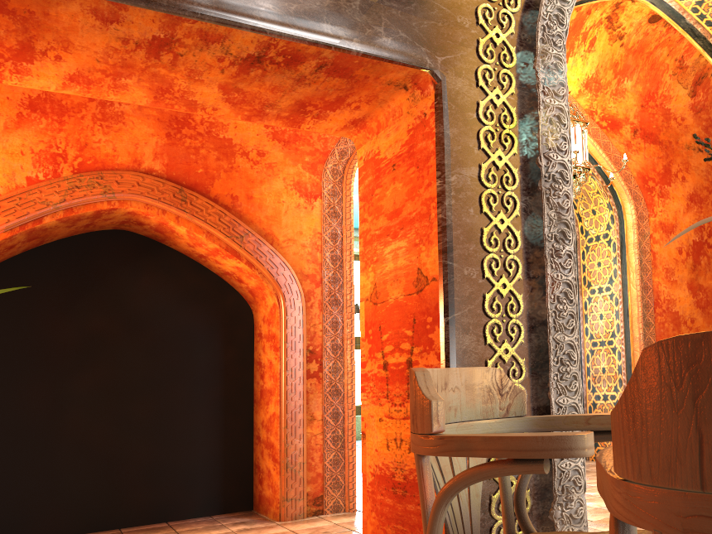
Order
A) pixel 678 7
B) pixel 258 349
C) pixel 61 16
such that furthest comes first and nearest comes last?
pixel 258 349, pixel 678 7, pixel 61 16

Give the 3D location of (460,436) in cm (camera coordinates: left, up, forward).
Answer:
(-24, -39, 159)

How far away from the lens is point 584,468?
353cm

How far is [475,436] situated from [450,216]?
2.13 m

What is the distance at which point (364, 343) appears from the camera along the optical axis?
4412 mm

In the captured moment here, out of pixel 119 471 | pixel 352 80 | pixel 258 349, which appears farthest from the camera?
pixel 258 349

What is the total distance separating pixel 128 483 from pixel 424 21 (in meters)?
4.85

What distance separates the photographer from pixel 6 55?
3686mm

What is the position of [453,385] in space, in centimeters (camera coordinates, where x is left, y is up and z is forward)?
(-29, -35, 209)

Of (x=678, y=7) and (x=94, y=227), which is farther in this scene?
(x=94, y=227)

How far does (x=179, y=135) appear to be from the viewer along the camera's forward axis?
644 centimetres

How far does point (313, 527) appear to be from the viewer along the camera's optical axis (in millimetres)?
5808

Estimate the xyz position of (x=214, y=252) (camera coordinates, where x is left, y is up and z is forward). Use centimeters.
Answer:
(120, 12, 658)

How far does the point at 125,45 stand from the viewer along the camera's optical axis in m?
3.55

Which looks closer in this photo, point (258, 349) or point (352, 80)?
point (352, 80)

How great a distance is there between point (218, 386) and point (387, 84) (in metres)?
4.05

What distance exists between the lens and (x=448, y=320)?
3491 millimetres

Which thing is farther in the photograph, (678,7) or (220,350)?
(220,350)

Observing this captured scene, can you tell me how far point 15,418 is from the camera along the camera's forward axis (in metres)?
6.41

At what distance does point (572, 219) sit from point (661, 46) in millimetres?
5652

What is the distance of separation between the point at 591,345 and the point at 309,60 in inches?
252

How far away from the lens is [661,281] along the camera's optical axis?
27.3 ft

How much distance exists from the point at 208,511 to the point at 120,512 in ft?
2.36
